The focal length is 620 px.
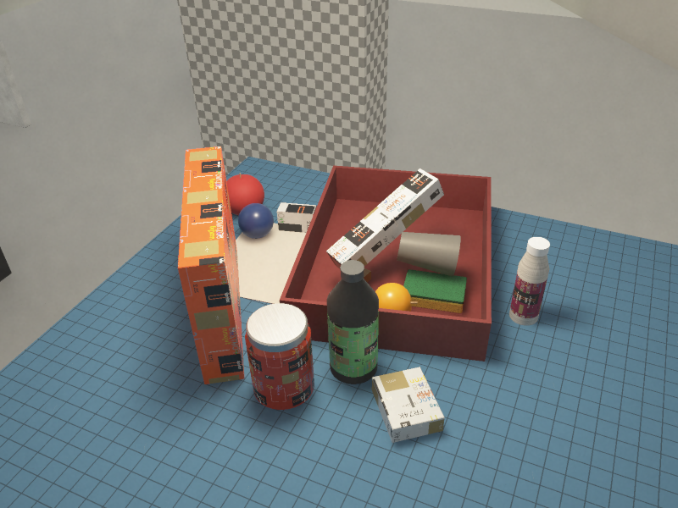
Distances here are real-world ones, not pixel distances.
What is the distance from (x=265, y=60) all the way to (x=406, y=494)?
2.05m

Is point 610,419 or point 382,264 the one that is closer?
point 610,419

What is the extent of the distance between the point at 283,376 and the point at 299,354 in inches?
1.46

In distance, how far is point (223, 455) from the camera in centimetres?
78.2

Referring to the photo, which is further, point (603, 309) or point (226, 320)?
point (603, 309)

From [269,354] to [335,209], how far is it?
0.50 m

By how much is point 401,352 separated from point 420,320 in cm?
7.1

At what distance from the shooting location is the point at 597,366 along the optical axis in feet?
2.90

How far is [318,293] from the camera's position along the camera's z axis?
3.352ft

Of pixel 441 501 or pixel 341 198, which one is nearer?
pixel 441 501

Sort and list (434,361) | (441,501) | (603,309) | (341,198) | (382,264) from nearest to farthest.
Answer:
(441,501) → (434,361) → (603,309) → (382,264) → (341,198)

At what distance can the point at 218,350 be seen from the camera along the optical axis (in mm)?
838

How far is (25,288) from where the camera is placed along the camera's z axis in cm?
235.5

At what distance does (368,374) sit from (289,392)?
119 mm

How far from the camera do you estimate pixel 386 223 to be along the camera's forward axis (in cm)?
97.7

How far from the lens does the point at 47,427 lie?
823 millimetres

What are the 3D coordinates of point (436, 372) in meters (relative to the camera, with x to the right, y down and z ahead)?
(0.137, 0.168, 0.883)

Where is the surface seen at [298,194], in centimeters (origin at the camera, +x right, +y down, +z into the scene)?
(-8.2, -12.2, 127.4)

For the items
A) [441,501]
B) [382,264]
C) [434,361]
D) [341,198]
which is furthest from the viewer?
[341,198]

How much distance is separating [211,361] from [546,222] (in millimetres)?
682

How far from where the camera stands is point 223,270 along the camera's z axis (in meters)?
0.76

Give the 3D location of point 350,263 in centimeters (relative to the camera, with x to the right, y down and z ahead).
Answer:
(1.5, 1.2, 79.3)

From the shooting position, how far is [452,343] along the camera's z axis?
0.89m
